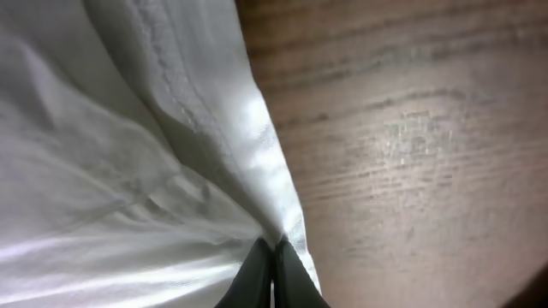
Q: the spot at 491,201 or the hem at 214,128 nearer to camera
A: The hem at 214,128.
Q: How far from the camera would you say the spot at 493,198 is (meters)?
A: 0.090 m.
Q: Camera-wise, the spot at 134,97 or the spot at 431,193, which is closer?
A: The spot at 134,97.
Q: Q: distance between the hem at 214,128 and the spot at 324,138 (meters)?
A: 0.029 m.
Q: From this vantage point, how far off is the spot at 252,150 (meters)?
A: 0.074 m.
Q: What is the true 3D distance from the spot at 200,117 to the spot at 252,150 (meters)?
A: 0.016 m.
